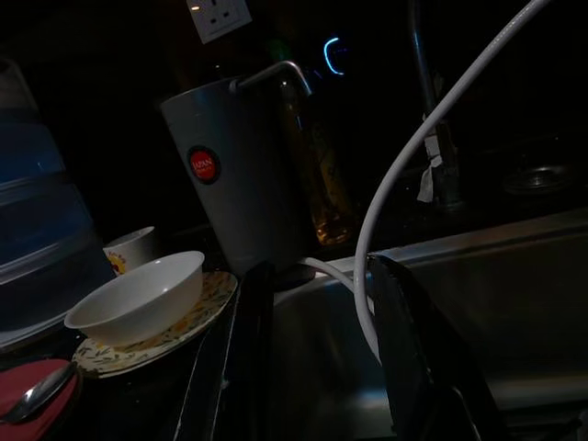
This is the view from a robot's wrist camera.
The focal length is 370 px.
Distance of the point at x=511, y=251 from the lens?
It's roughly 16.2 in from the lens.

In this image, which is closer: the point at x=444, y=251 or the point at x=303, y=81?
The point at x=303, y=81 is nearer the lens.

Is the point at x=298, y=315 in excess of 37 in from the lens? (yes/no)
No

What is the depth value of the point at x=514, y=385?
The depth is 17.4 in.

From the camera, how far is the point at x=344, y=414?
Estimated at 18.9 in.

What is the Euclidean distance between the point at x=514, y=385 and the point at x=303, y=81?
Roughly 17.2 in.

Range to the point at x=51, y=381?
Roughly 13.2 in from the viewpoint.

